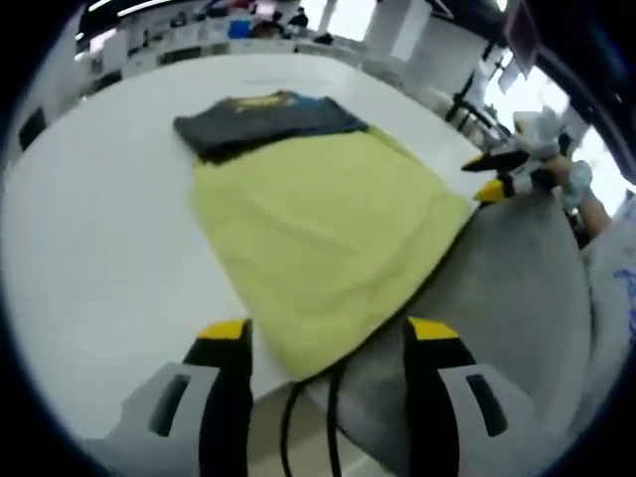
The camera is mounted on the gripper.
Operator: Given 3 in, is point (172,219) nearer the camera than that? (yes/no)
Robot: No.
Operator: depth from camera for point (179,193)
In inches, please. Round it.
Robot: 7 in, roughly.
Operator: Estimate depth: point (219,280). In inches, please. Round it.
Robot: Roughly 6 in.
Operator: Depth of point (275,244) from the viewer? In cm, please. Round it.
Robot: I'd estimate 18 cm.
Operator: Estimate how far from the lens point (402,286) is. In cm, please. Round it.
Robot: Point (402,286) sits about 19 cm away.
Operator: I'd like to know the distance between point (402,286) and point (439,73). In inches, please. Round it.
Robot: They're about 209 in apart.
